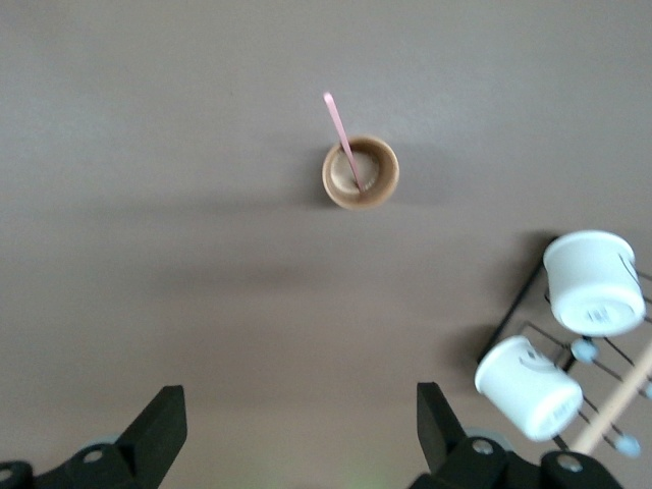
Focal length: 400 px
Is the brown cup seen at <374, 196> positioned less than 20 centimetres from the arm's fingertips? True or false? false
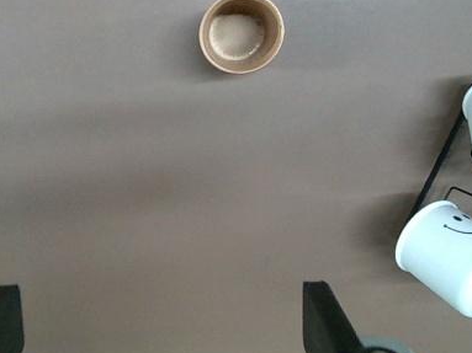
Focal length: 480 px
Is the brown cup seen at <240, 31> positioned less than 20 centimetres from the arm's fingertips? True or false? false
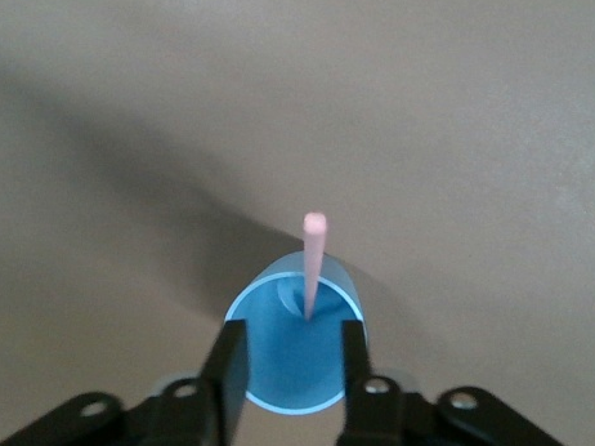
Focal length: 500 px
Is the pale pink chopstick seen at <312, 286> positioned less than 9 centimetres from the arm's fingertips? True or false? false
